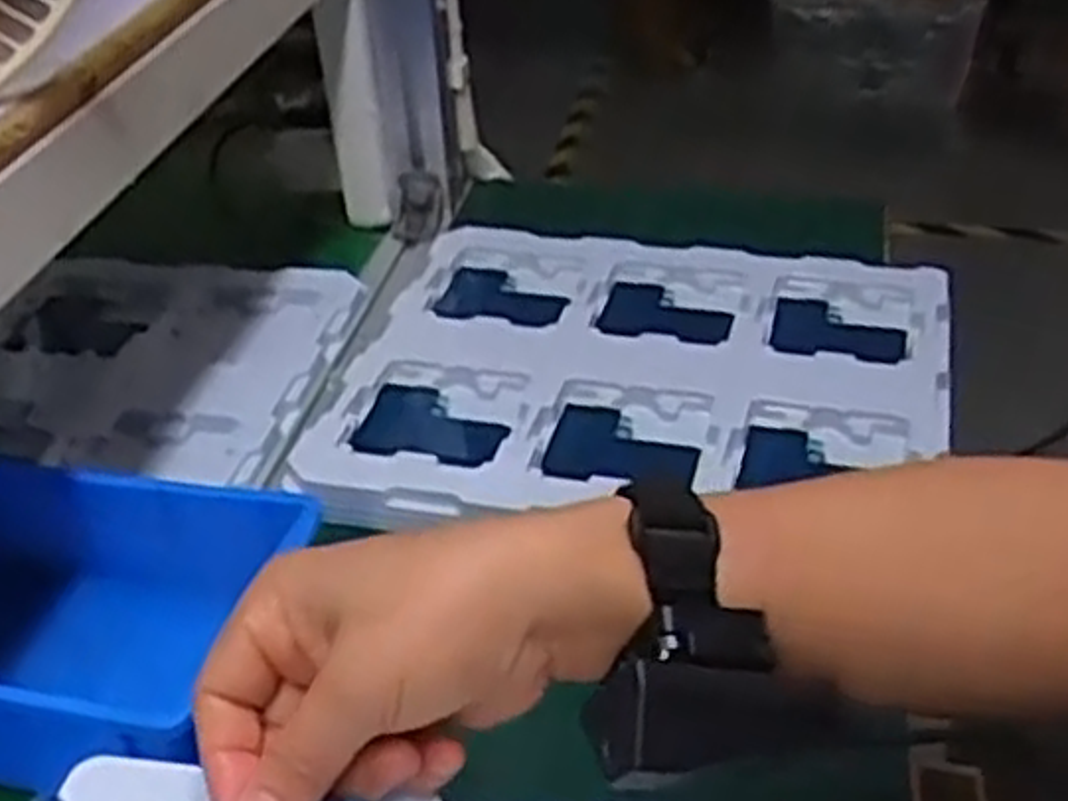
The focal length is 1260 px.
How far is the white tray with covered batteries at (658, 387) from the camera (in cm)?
70.8
